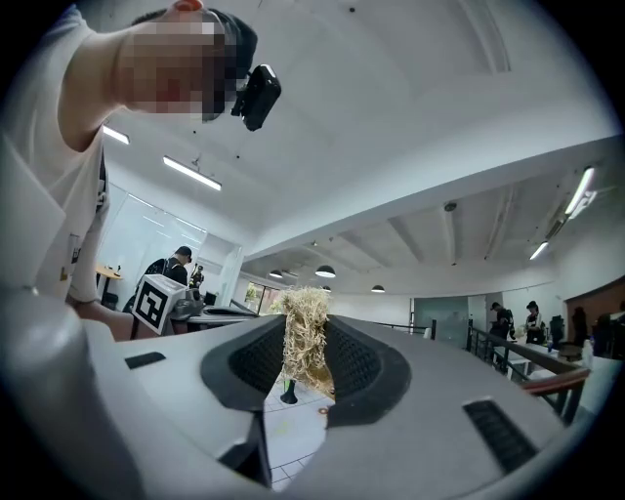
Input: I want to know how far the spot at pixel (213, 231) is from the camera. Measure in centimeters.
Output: roughly 314.3 centimeters
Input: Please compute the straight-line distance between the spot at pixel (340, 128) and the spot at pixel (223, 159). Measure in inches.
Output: roughly 98.2 inches
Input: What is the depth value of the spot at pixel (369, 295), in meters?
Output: roughly 6.603 meters
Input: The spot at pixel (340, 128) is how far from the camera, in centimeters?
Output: roughly 194.4 centimeters
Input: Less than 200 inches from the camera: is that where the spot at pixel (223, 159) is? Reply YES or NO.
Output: YES
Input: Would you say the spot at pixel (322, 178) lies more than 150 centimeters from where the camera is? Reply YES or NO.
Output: YES
